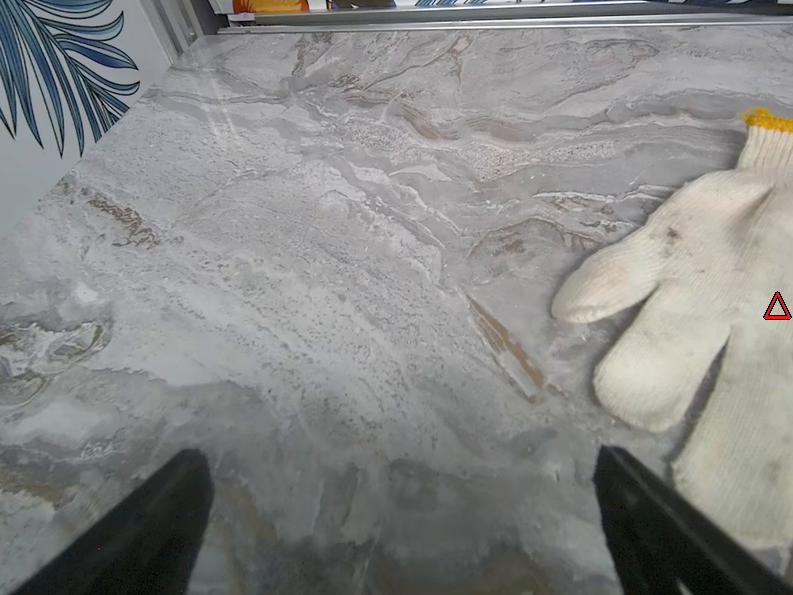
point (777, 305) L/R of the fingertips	Right.
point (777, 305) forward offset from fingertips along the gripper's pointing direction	7.4 cm.
